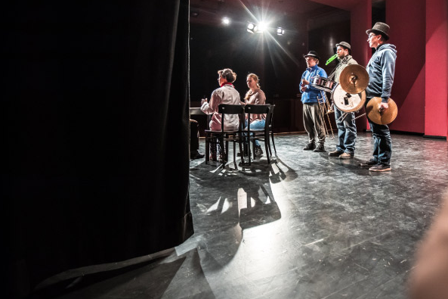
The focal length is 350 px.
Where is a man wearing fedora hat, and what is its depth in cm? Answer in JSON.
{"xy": [380, 90], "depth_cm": 431.9}
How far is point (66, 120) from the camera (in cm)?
208.7
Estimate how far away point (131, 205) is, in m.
2.203
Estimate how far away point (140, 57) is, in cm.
222.2
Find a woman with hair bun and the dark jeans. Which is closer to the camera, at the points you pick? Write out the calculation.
Woman with hair bun: at (219, 99), depth ≈ 485.3 cm
Dark jeans: at (381, 141), depth ≈ 441.0 cm
Compare the depths: 441.0 < 485.3
Closer: dark jeans
